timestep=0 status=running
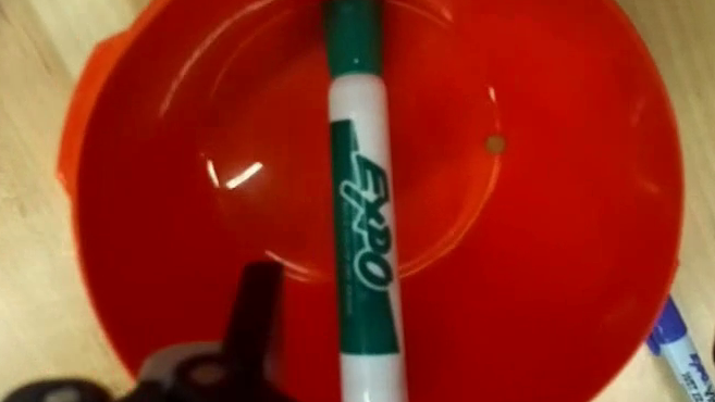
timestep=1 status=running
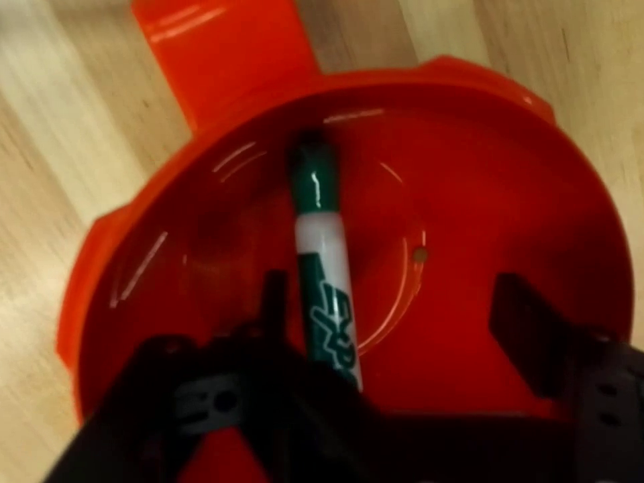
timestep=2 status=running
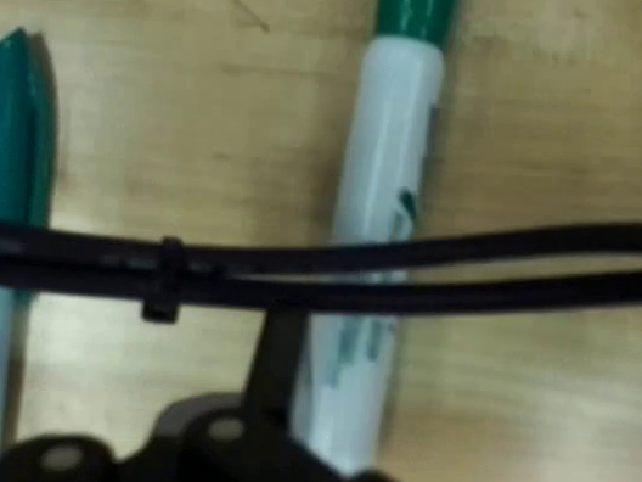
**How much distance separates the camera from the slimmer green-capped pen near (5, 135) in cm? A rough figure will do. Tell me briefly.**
Around 19 cm.

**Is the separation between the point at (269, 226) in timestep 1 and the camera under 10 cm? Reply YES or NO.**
NO.

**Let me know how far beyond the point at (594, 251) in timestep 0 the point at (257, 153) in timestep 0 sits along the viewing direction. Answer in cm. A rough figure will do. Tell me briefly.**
Around 4 cm, I think.

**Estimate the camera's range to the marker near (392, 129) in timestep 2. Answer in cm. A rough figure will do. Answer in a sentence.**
The depth is 18 cm.

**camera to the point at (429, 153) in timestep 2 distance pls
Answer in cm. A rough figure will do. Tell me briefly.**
19 cm or so.

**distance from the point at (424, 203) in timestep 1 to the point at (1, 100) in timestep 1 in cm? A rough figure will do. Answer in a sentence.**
I get 15 cm.

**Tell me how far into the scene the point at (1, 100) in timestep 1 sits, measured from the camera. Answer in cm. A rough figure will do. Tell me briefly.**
Looks like 15 cm.

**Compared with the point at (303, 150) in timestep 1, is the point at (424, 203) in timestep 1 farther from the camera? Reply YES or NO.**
YES.

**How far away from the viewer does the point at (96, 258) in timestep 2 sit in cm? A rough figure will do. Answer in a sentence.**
I'd say 15 cm.

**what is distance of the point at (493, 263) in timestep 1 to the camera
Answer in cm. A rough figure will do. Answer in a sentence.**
The camera is 18 cm from the point at (493, 263) in timestep 1.

